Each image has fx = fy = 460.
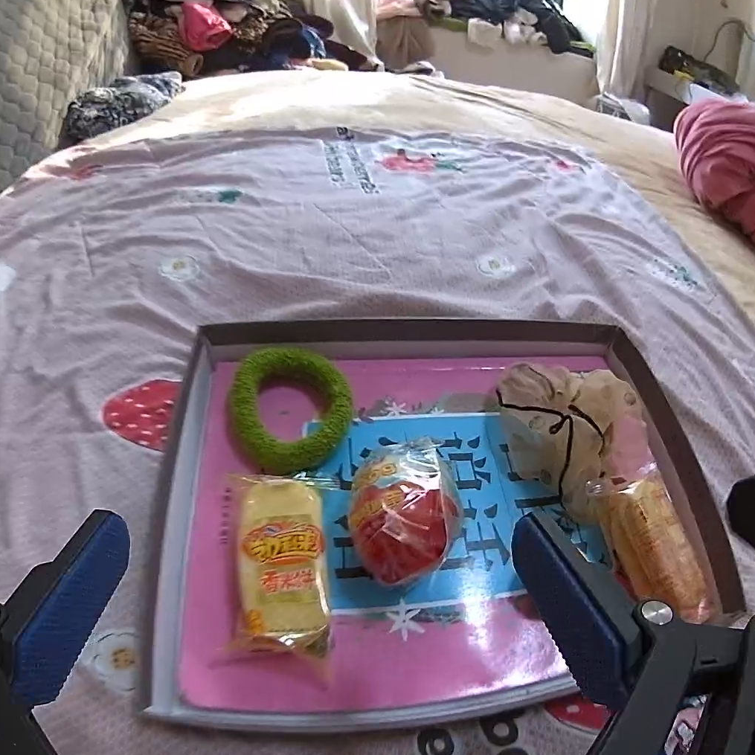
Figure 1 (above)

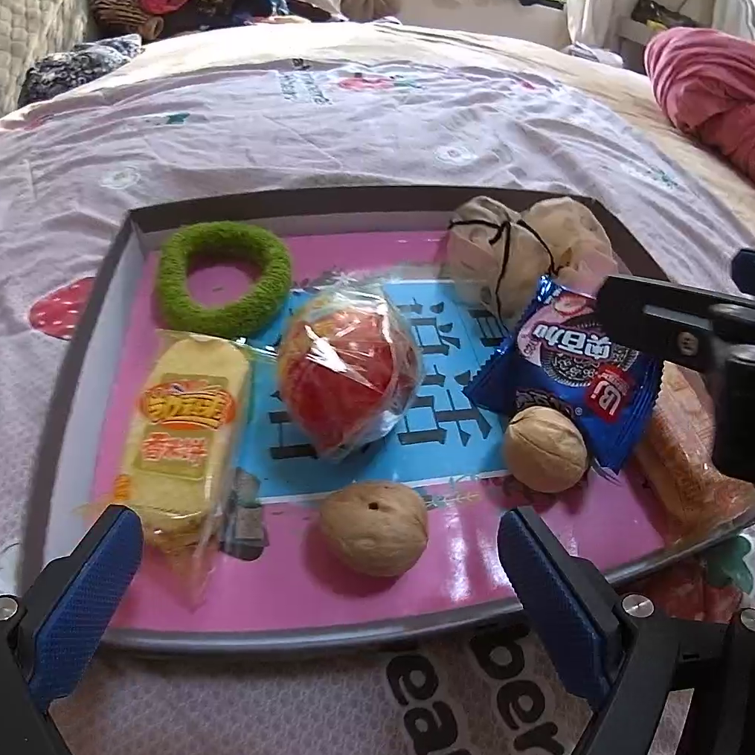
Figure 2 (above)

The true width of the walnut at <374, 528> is thirty-four millimetres.
